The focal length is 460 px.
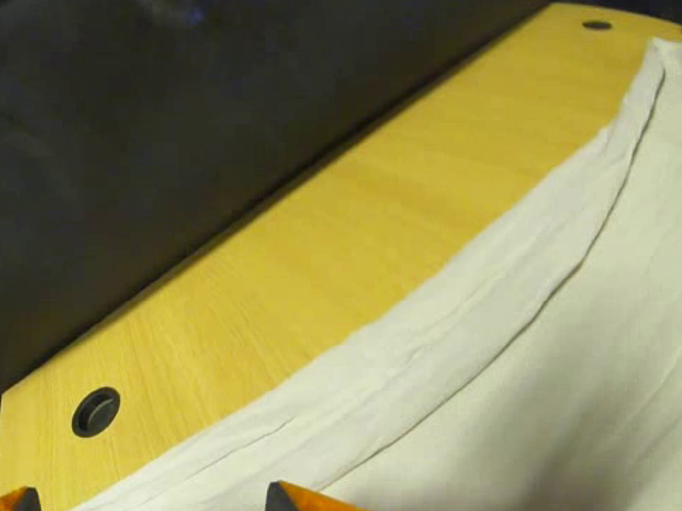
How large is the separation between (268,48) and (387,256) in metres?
0.252

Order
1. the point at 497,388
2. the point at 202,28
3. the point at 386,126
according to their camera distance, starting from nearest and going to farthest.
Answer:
the point at 497,388 → the point at 202,28 → the point at 386,126

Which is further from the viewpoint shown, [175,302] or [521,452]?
[175,302]

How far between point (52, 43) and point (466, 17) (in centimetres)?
53.5

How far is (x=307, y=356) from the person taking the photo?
29.7 cm

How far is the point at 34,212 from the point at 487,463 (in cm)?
39.3

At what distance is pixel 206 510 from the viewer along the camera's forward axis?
0.212m

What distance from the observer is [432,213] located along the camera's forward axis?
0.369 m

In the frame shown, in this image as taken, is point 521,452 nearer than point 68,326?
Yes

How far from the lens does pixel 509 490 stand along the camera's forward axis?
6.84 inches

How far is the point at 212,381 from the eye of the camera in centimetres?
30.5

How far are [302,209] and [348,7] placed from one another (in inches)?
10.43

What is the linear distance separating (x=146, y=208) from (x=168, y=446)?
0.812 feet

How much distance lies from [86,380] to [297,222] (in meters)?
0.265

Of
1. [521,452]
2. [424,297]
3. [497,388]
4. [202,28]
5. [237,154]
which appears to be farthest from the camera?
[237,154]

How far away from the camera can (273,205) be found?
0.466 meters

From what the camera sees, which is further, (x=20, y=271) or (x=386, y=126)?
(x=386, y=126)

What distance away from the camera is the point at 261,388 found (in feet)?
0.935

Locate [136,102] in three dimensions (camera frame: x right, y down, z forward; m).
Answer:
(-0.163, -0.156, 0.342)

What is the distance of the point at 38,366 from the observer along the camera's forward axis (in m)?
0.396

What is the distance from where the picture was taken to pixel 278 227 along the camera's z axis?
0.434 m

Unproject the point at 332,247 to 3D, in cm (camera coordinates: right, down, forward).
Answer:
(-0.7, -0.7, 38.2)

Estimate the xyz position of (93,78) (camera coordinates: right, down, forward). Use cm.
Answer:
(-18.7, -17.5, 30.9)
